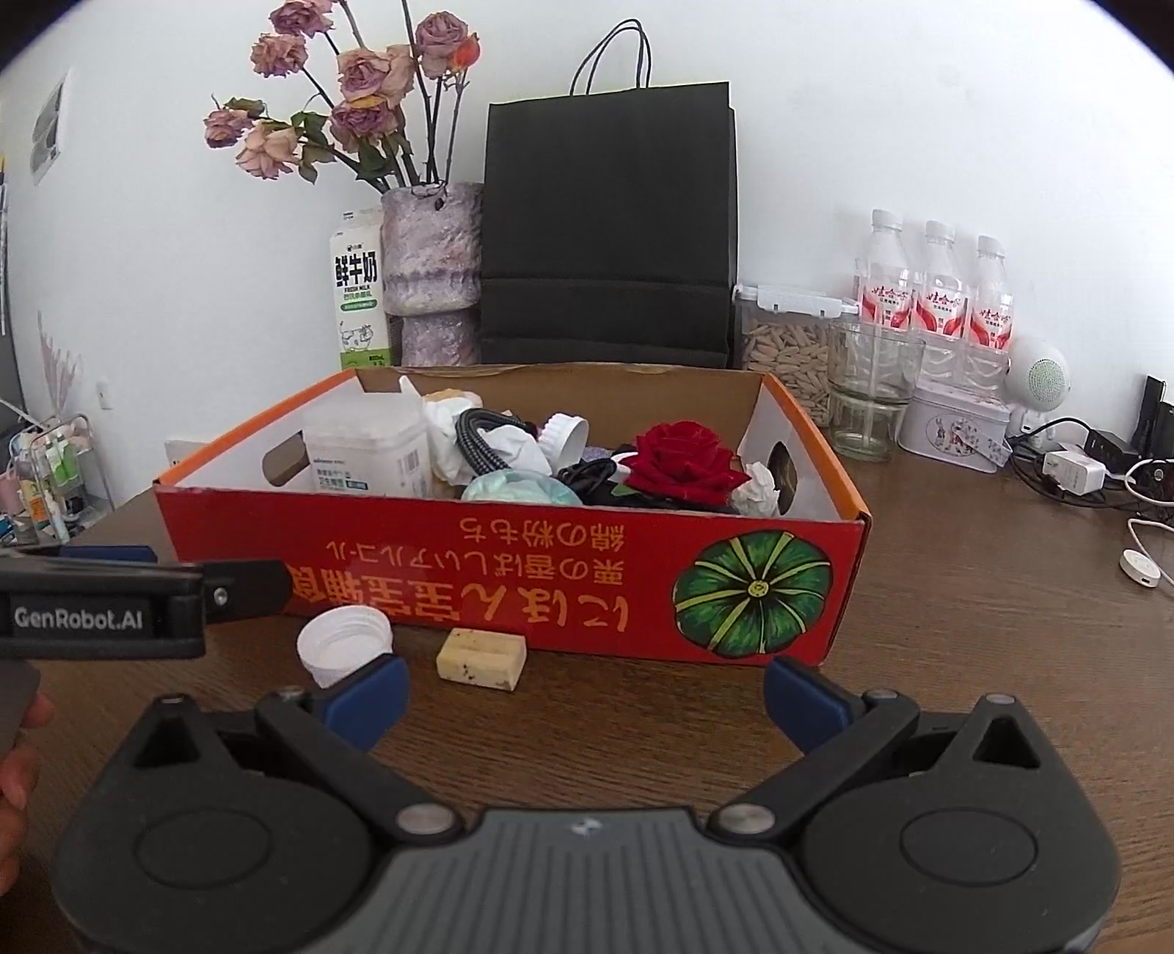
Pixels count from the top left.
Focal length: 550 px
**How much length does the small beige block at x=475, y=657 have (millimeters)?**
34mm.

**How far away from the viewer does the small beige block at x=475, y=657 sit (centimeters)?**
20.5cm.

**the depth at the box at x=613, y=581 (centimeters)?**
20.0cm.

